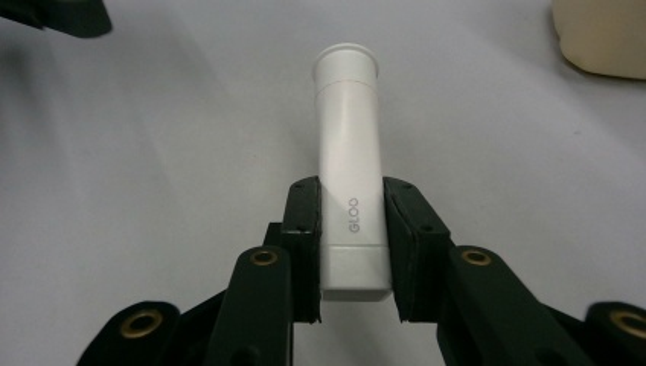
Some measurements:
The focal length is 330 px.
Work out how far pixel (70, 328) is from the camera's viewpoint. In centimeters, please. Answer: 13.0
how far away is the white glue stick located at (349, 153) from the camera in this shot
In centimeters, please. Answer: 8.6
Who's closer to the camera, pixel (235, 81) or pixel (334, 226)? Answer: pixel (334, 226)
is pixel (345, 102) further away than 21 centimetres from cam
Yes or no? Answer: no
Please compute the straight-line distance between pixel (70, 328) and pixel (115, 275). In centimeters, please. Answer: 2.4
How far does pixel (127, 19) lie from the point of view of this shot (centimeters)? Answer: 23.0
